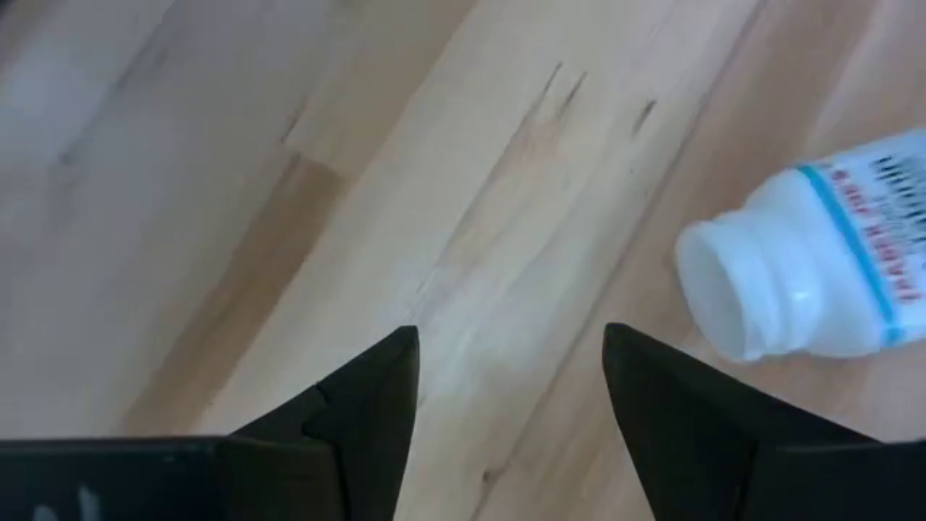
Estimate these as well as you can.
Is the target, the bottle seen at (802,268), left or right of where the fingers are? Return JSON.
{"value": "right"}

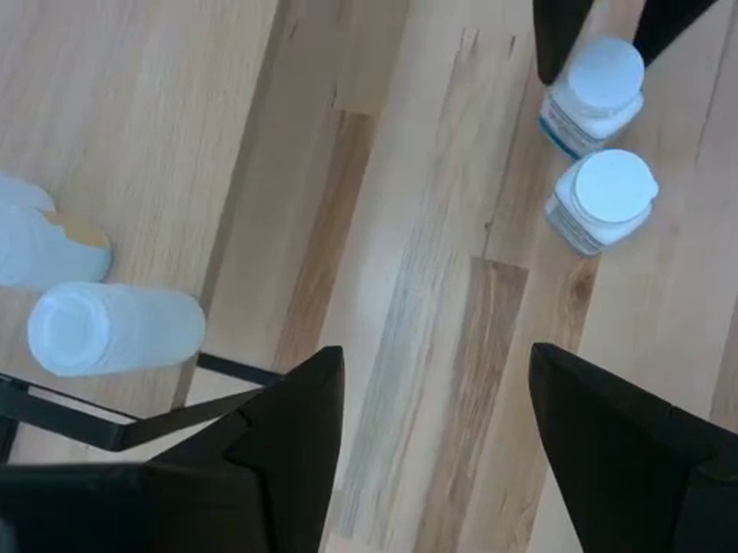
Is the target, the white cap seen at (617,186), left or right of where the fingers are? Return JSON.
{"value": "right"}

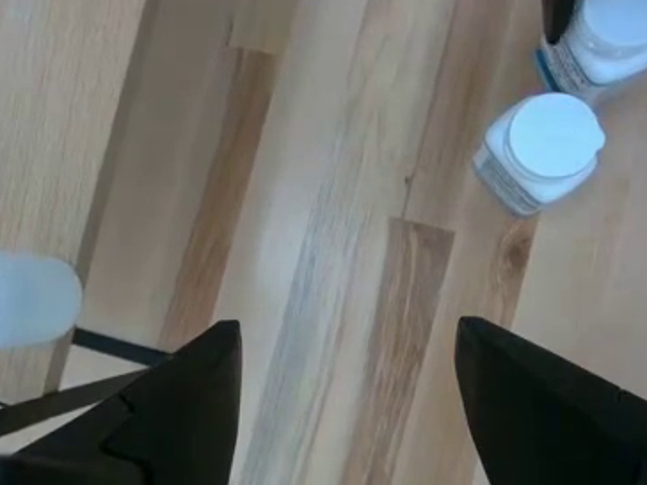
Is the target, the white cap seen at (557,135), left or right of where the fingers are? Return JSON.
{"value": "right"}

